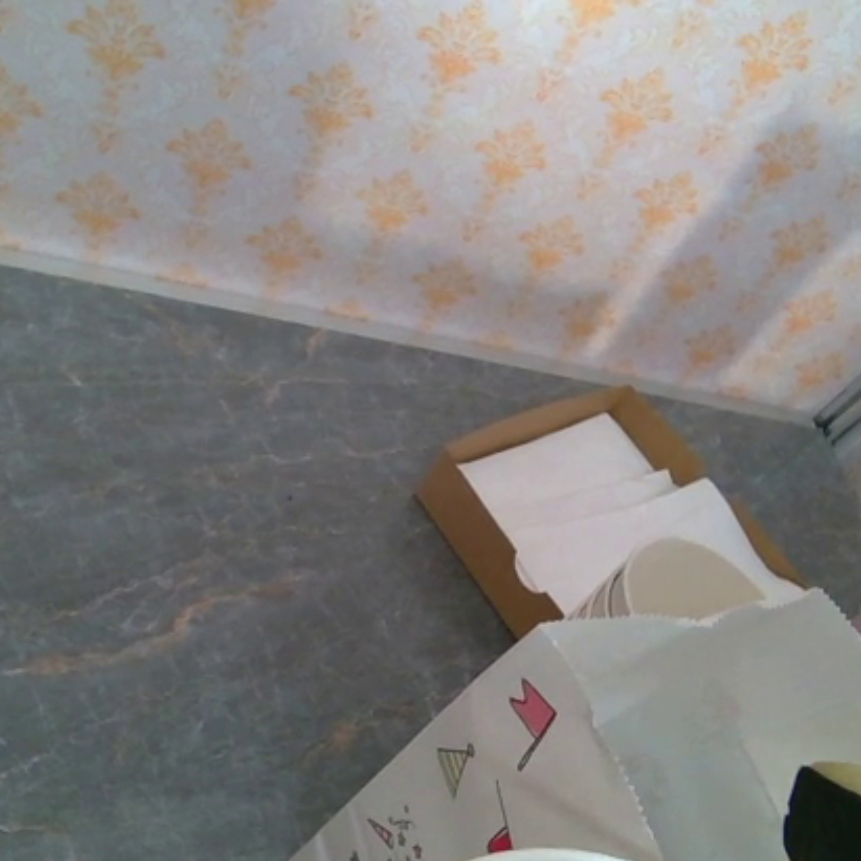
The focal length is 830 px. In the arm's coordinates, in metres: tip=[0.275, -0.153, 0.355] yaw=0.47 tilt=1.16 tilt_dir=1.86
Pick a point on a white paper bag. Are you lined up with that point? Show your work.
White paper bag: at (512, 769)
Spot straight below the gripper: below the picture
Offset right in the picture ≈ 0.085 m
Offset up in the picture ≈ 0.054 m
Picture right, in the arm's axes = (cos(yaw), sin(yaw)) = (cos(0.47), sin(0.47)) = (0.892, 0.453)
Picture up, in the arm's axes = (-sin(yaw), cos(yaw)) = (-0.453, 0.892)
Move = offset right × picture right + offset up × picture up = 0.085 × (0.892, 0.453) + 0.054 × (-0.453, 0.892) = (0.051, 0.087) m
New position = tip + move = (0.275, -0.153) + (0.051, 0.087) = (0.326, -0.066) m
Length of the move = √(0.051² + 0.087²) = 0.101 m
Lined up (within 0.02 m)? 0.101 ≥ 0.02, so no
